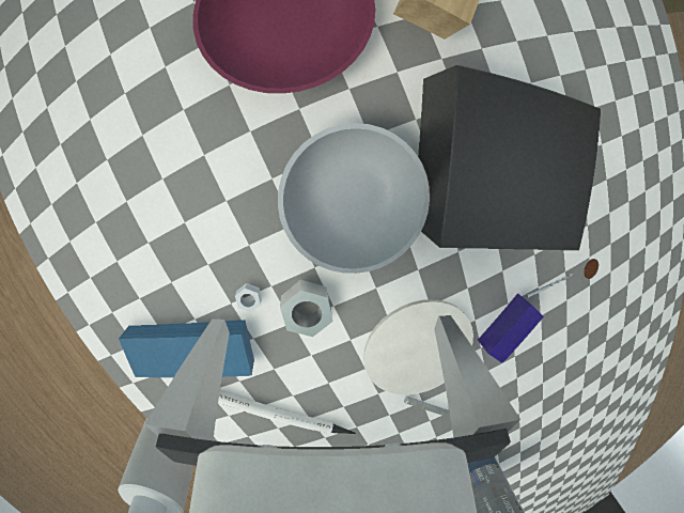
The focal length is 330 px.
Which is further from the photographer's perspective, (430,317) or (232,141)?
(430,317)

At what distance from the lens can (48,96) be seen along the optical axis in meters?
0.156

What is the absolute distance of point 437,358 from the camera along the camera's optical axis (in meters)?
0.261

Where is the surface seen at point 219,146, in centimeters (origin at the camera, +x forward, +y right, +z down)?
(19.0, -7.6, -6.8)

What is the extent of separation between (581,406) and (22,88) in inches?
26.95

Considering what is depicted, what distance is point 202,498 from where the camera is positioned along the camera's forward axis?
63 mm

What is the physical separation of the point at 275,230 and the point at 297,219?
24 millimetres

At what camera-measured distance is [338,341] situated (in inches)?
9.78

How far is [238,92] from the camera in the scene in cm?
18.0

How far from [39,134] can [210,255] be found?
0.171 m

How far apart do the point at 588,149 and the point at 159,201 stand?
278 mm

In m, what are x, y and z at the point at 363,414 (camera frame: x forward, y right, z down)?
(0.281, 0.020, 0.143)

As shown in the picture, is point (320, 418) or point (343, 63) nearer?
point (343, 63)

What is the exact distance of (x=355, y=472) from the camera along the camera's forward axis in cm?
7.0

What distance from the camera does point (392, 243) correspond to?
205 millimetres

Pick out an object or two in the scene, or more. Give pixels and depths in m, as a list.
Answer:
- box [506, 162]: 0.161 m
- block [174, 345]: 0.214 m
- nut [308, 321]: 0.229 m
- coaster [409, 347]: 0.254 m
- marker [279, 414]: 0.259 m
- bowl [353, 198]: 0.207 m

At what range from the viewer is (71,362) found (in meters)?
1.030
